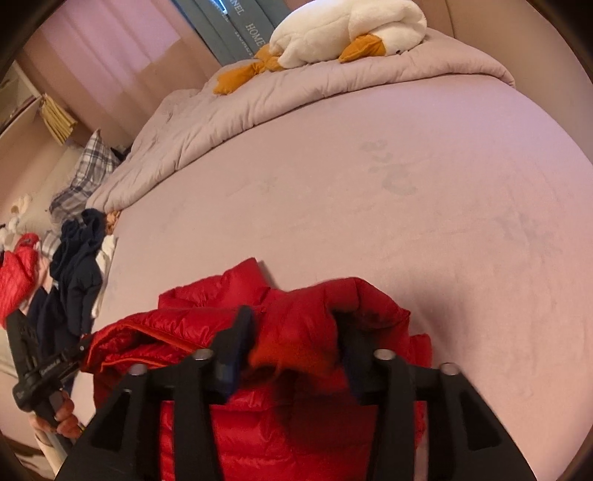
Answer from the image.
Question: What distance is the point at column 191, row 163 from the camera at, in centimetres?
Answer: 59.4 centimetres

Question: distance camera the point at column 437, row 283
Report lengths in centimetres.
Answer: 19.9 centimetres

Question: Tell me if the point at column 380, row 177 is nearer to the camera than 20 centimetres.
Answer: no

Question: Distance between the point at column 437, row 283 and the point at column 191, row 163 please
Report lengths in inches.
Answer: 26.5 inches

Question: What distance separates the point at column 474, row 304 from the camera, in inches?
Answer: 6.7 inches

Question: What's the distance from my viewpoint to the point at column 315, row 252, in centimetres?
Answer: 27.8 centimetres

